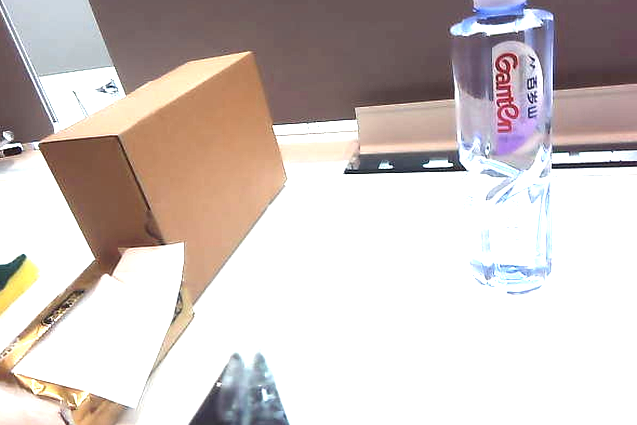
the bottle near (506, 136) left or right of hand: right
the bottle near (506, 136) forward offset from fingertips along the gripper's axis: 230 mm
